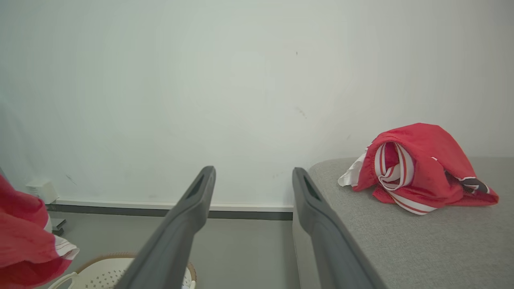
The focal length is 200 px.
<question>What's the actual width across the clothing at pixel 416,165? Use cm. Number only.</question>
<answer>14</answer>
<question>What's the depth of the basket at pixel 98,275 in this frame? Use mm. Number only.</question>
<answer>470</answer>
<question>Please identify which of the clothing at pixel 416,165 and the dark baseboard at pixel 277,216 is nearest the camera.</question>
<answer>clothing</answer>
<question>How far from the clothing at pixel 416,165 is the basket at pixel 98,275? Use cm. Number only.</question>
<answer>71</answer>
